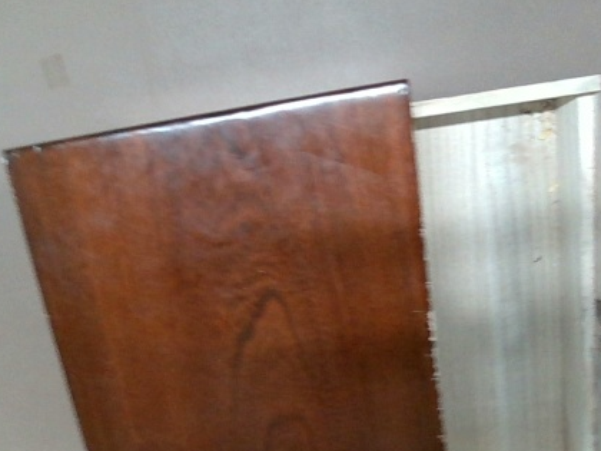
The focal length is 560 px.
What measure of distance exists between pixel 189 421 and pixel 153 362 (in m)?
0.05

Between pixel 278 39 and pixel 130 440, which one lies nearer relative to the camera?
pixel 130 440

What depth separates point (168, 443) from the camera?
381 millimetres

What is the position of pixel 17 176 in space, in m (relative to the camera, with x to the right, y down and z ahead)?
(-0.183, -0.031, 0.355)

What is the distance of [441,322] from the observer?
1.437 ft

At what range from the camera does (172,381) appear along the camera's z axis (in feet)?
1.22

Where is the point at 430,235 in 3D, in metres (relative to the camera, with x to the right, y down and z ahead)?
(0.098, 0.008, 0.426)

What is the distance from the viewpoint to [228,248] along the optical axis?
1.152 feet

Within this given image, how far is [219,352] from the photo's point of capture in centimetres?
36.5

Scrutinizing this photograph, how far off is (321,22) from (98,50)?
8.49 inches

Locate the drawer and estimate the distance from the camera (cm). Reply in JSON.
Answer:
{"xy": [512, 295], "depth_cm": 43.0}

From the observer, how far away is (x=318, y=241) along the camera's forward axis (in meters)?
0.34

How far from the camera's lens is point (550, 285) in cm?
42.6

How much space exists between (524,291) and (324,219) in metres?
0.19

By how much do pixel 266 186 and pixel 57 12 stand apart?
1.117ft

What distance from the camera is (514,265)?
42.6cm

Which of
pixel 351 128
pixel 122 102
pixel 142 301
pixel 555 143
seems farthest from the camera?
pixel 122 102

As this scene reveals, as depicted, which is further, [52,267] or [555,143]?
[555,143]
